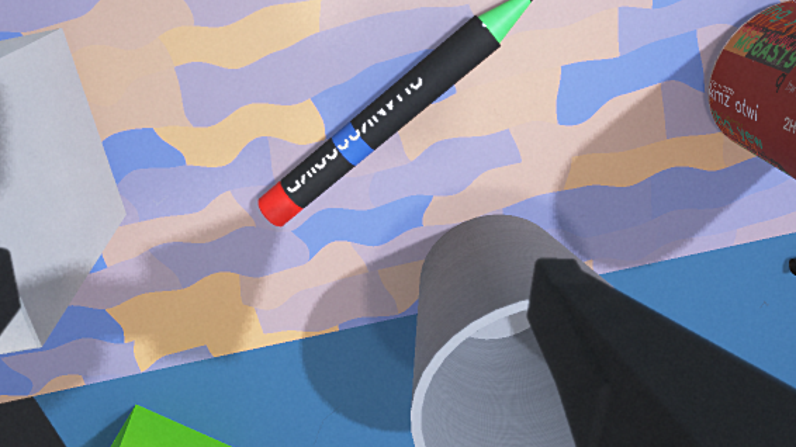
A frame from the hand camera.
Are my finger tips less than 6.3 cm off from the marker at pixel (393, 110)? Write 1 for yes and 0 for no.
0

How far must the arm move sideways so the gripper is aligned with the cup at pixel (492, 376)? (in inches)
right: 2.8

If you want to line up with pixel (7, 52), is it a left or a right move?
left

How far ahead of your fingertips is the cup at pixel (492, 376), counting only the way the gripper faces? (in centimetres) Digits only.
10.7

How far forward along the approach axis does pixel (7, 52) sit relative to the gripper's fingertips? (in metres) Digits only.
0.091

